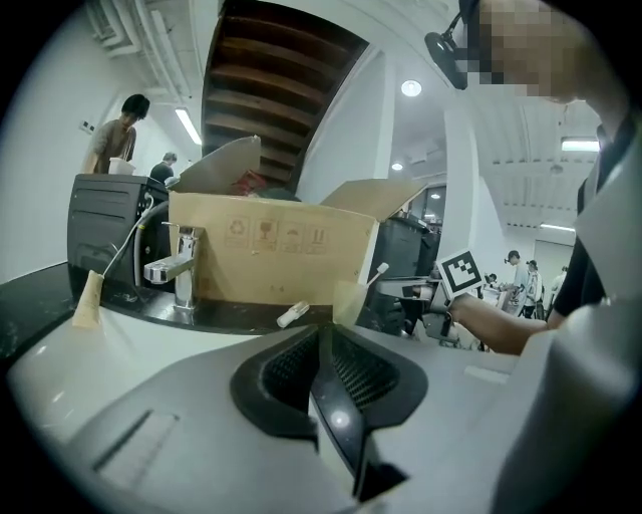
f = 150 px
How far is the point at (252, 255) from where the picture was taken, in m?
around 0.316 metres
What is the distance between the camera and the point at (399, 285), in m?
around 0.261 metres
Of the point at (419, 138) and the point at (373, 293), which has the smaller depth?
the point at (373, 293)
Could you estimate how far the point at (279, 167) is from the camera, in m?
around 1.807 metres
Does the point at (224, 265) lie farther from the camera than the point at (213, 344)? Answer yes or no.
yes
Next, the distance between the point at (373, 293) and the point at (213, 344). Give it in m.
around 0.898 metres
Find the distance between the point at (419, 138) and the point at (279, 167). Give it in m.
around 2.703 metres
